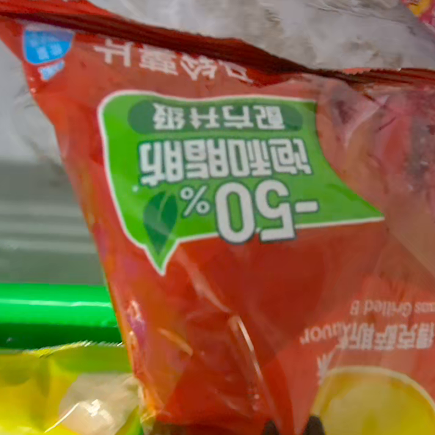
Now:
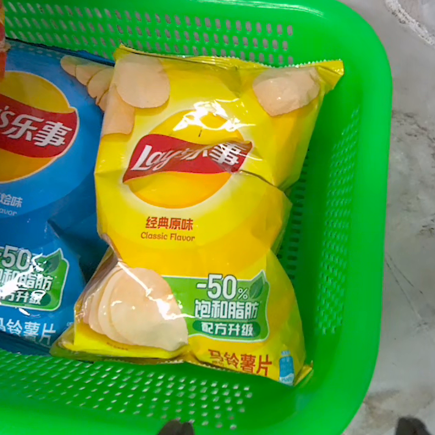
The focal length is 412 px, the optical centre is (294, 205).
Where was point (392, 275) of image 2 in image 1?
out of view
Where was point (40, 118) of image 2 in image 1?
out of view
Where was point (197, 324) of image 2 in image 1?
out of view
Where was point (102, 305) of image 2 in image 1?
out of view
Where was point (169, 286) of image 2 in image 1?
out of view
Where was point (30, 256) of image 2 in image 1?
out of view
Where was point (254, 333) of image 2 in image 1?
out of view
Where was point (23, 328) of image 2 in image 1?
out of view
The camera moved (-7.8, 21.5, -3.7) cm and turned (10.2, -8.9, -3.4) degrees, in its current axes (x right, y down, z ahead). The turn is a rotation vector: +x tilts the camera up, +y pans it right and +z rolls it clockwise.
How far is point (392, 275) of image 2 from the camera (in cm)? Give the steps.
Same point in image 1: out of view, so can't triangulate
Depth by eye ≈ 30.9 cm
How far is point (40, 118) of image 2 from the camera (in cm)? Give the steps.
Same point in image 1: out of view, so can't triangulate
Depth by eye ≈ 26.9 cm
